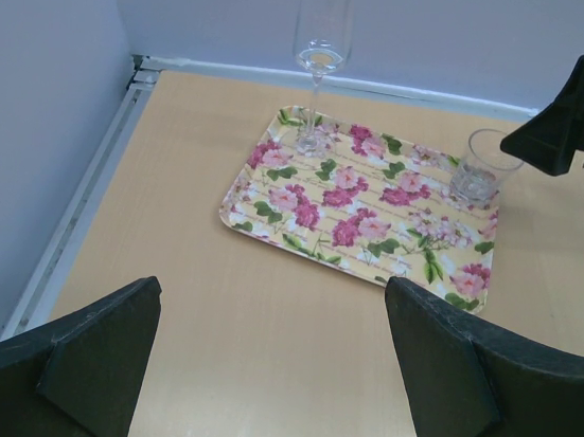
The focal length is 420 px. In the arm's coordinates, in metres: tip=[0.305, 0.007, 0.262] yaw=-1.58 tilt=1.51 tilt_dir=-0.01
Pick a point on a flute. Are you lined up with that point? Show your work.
Flute: at (315, 43)
Where the gripper would land, going straight down: (261, 428)
Error right in the picture ~ 0.038 m
Error up in the picture ~ 0.320 m
Picture right, in the arm's axes = (cos(yaw), sin(yaw)) = (cos(-1.58), sin(-1.58)) = (-0.009, -1.000)
Picture up, in the arm's axes = (-sin(yaw), cos(yaw)) = (1.000, -0.009)
Move = error right * picture right + error up * picture up = 0.038 * (-0.009, -1.000) + 0.320 * (1.000, -0.009) = (0.320, -0.041) m
New position = tip + move = (0.305, 0.007) + (0.320, -0.041) = (0.625, -0.034) m
Length of the move = sqrt(0.320**2 + (-0.041)**2) = 0.323 m
Lined up (within 0.02 m)? 0.323 >= 0.02, so no
